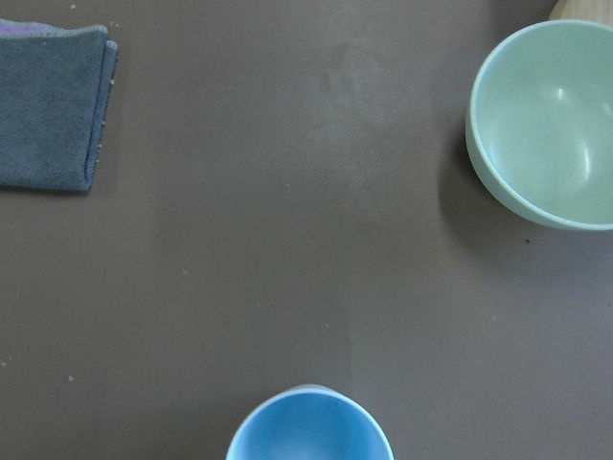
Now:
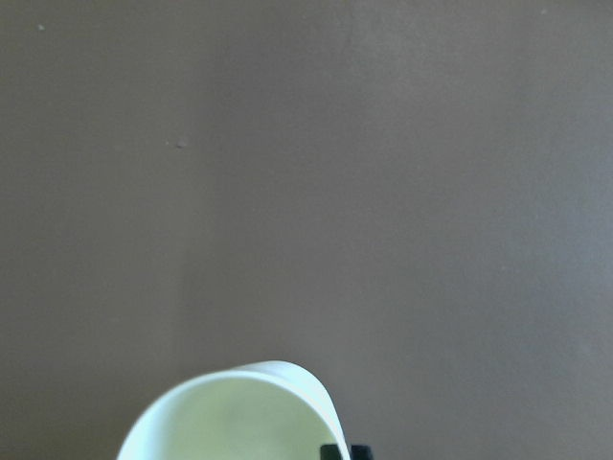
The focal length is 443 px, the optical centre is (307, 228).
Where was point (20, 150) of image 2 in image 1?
out of view
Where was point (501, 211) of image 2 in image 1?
out of view
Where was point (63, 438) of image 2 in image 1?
out of view
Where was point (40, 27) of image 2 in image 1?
[68, 376]
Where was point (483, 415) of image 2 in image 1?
out of view
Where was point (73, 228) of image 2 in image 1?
out of view
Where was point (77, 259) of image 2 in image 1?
out of view
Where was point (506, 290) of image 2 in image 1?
out of view
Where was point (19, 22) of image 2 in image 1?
[49, 373]
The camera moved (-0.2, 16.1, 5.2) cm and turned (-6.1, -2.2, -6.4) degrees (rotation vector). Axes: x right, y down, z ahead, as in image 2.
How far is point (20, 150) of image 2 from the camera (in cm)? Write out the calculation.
Match in image 1: out of view, so can't triangulate
Depth ~ 24.1 cm
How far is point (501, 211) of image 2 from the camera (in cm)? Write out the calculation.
Match in image 1: out of view, so can't triangulate
Depth ~ 23.2 cm
